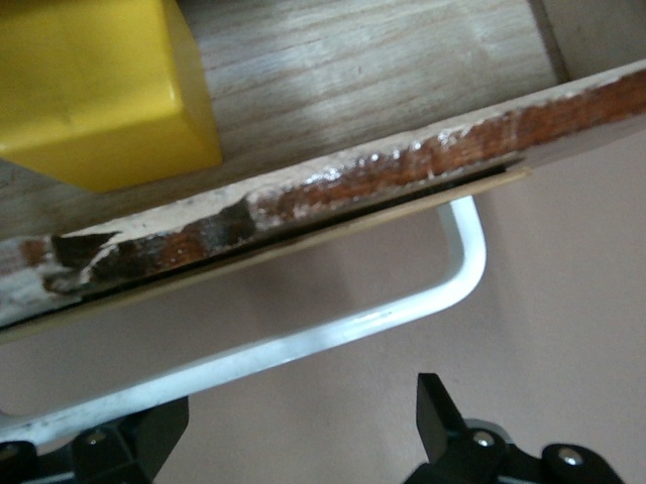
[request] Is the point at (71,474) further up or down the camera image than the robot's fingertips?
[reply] In the camera image, the point at (71,474) appears further down.
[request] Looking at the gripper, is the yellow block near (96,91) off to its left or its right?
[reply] Measured against the claw, the yellow block near (96,91) lies left.
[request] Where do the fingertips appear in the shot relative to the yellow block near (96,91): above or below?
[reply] The fingertips appear below the yellow block near (96,91) in the shot.
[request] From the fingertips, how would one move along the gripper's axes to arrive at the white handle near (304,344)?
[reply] Expressed in the hand's own frame, the displacement to the white handle near (304,344) is 0.3 cm to the right, 3.4 cm up and 3.6 cm back.
